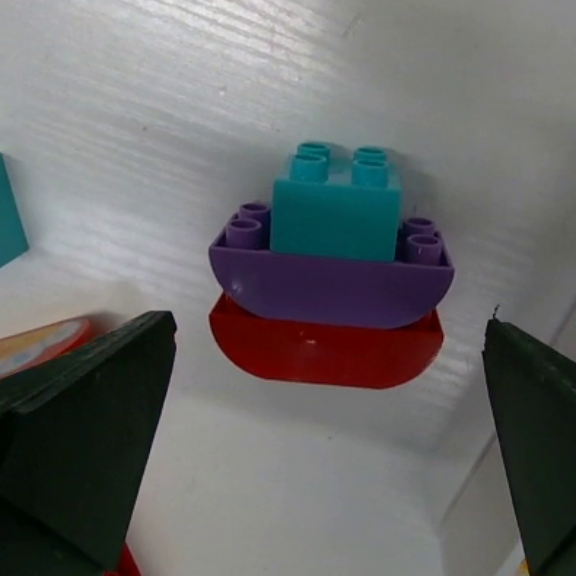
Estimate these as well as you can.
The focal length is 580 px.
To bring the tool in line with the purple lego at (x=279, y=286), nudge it left.
